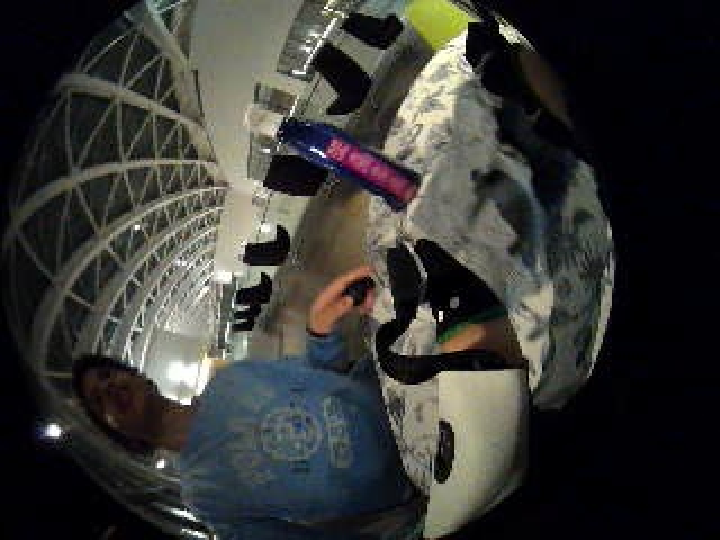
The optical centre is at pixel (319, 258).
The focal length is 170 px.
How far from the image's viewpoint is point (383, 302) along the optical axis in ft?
0.87

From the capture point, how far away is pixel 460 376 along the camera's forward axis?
12.0 centimetres

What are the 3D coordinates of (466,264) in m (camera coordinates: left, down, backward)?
(-0.155, 0.007, -0.148)

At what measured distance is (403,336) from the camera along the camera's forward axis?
0.21 m

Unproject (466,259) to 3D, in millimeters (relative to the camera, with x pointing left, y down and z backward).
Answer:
(-155, 2, -148)

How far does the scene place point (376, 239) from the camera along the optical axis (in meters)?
0.32

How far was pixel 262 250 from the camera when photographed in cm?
295.8

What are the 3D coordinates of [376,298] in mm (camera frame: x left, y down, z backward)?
(-99, 69, -285)

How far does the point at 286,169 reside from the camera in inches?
77.79

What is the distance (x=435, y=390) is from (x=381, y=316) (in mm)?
137

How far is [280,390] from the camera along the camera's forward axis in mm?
277

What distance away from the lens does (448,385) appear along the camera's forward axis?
126mm

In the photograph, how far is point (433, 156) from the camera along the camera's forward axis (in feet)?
0.74
